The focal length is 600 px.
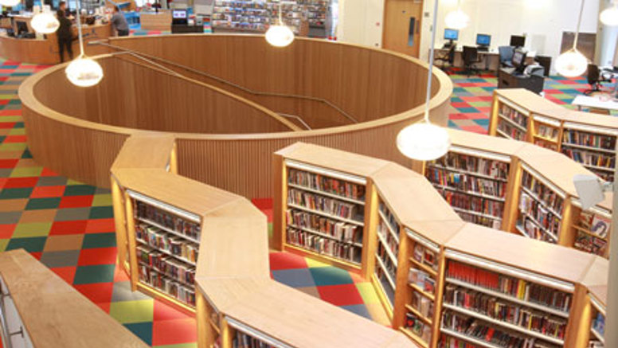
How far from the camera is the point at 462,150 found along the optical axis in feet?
26.6

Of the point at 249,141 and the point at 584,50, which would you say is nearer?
the point at 249,141

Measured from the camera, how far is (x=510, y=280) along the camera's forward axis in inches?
215

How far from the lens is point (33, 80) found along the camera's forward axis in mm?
11383

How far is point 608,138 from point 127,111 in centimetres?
996

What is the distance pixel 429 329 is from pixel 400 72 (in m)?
7.73

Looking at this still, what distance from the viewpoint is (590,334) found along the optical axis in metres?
5.05

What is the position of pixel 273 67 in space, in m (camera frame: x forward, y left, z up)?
(14.79, 0.88, 2.65)

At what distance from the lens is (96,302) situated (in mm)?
6891

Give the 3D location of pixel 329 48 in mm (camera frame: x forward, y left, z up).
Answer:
(14023, -478, 2964)

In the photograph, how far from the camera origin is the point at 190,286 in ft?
21.8

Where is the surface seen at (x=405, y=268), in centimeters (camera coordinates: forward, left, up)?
(614, -100, -98)

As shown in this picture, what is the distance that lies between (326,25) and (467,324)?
16.0m

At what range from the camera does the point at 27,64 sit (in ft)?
59.7

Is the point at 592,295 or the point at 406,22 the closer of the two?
the point at 592,295

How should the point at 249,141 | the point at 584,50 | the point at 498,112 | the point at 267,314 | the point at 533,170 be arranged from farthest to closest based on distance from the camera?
1. the point at 584,50
2. the point at 498,112
3. the point at 249,141
4. the point at 533,170
5. the point at 267,314

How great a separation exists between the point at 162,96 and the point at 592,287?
10.7m

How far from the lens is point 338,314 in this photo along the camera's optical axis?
15.4 feet

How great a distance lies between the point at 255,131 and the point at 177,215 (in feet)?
20.8

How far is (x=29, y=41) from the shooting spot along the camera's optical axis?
17875 mm

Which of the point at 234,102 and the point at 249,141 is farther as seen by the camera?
the point at 234,102

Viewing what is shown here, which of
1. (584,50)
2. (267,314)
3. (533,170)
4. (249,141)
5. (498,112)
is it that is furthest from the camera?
(584,50)

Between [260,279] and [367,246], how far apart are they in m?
2.43
